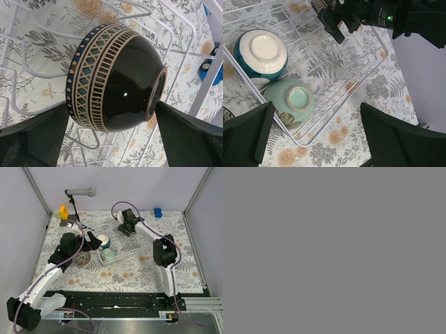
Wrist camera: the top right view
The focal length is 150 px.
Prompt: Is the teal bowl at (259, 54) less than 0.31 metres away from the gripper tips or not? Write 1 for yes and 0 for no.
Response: 1

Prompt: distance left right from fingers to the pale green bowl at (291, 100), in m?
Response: left: 0.049 metres

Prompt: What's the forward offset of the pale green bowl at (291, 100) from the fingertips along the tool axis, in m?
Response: 0.082 metres

